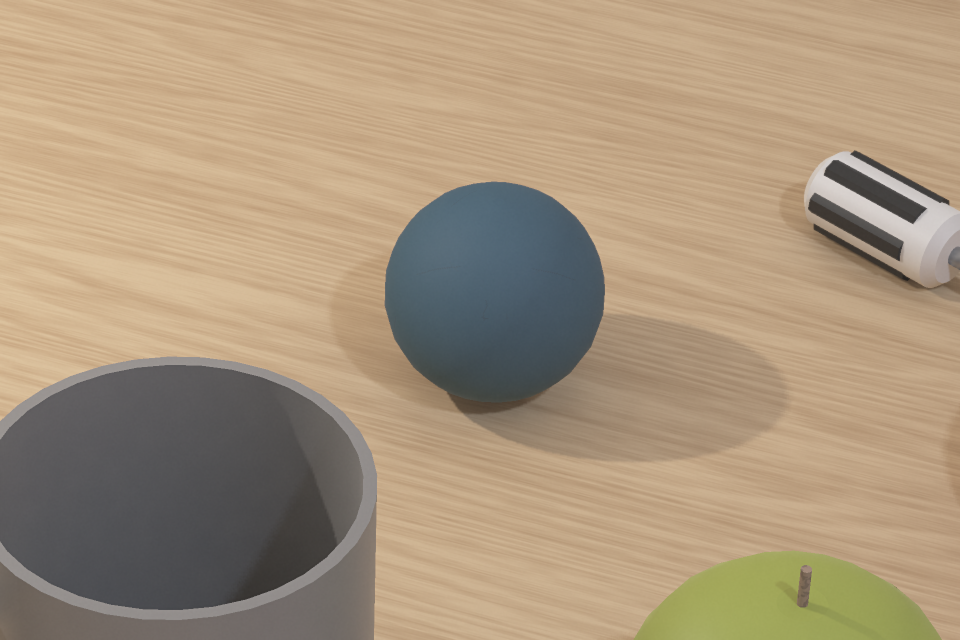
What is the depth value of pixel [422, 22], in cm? 110.7
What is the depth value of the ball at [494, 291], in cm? 92.3
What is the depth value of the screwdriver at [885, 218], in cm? 100.0
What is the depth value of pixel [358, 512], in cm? 76.8
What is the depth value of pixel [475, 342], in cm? 92.6
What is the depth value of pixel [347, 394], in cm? 96.2
